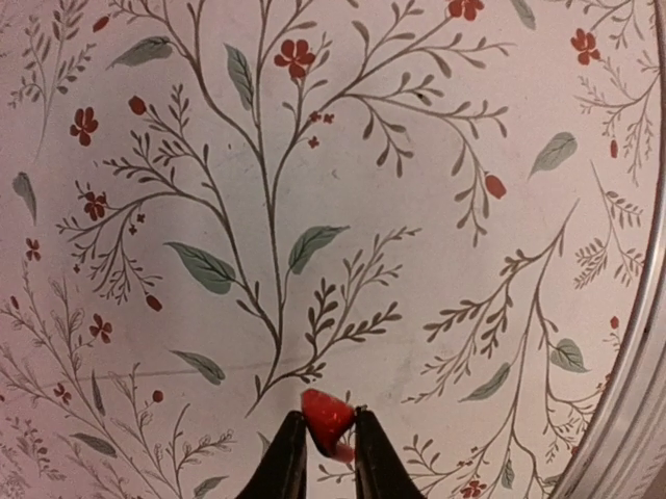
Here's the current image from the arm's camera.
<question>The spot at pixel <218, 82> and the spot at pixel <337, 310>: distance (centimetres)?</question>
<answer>10 cm</answer>
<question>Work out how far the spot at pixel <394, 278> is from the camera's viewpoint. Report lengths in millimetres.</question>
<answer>135 mm</answer>
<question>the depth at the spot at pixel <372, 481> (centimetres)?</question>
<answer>6 cm</answer>
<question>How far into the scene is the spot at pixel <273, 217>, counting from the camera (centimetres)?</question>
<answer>13 cm</answer>
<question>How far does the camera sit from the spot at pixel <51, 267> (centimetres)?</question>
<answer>14 cm</answer>
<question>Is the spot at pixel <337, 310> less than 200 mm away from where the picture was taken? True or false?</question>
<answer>true</answer>
